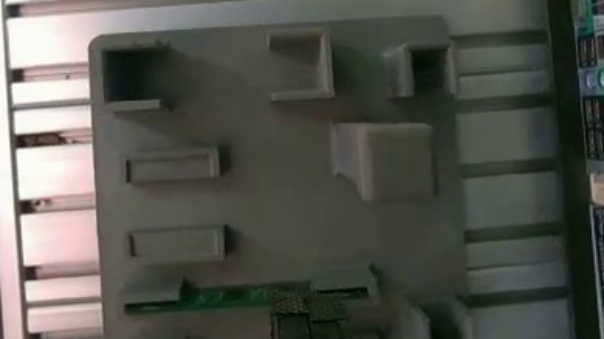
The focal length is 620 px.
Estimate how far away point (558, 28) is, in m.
0.36
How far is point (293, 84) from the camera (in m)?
0.37
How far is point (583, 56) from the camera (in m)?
0.35
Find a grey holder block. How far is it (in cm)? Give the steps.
Pixel: (384, 160)
Edge pixels: (383, 124), (383, 202)
Size in pixels = 202 − 124 = 78 px
True size ≈ 2.9 cm
Distance from the camera = focal length × true size / size in pixels = 620 × 2.9 / 78 = 23.1 cm
